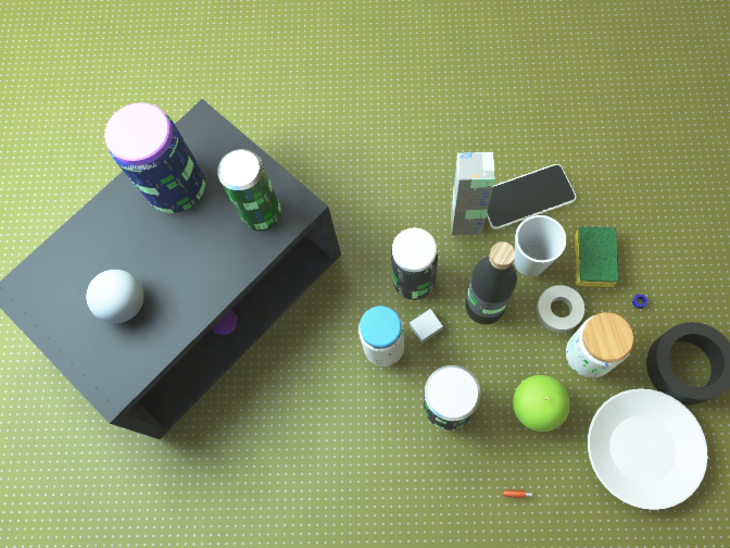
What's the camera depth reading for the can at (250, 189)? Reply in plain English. Approximately 855mm.
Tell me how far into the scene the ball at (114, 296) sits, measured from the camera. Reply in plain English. Roughly 890mm.
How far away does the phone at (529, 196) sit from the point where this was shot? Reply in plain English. I'd estimate 1161mm.
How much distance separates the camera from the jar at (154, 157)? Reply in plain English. Roughly 855mm from the viewpoint.
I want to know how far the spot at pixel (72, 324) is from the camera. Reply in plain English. The depth is 949mm.
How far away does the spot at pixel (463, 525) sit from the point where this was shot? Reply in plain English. I'd say 1020mm.
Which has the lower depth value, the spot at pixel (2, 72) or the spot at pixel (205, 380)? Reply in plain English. It looks like the spot at pixel (205, 380) is nearer.
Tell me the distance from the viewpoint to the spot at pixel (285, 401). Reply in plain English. 1091mm from the camera.
